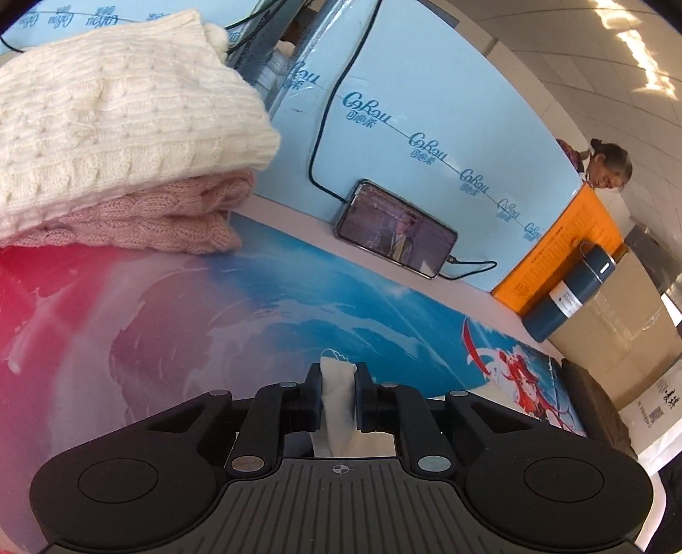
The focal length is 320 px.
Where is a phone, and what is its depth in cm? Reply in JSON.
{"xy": [394, 227], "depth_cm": 38.0}
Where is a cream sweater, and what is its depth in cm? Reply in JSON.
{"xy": [119, 111], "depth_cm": 12.7}
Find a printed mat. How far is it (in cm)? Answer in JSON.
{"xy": [213, 315], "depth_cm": 18.8}
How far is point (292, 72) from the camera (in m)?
0.251
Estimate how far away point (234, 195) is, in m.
0.215
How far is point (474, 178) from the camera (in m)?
0.372
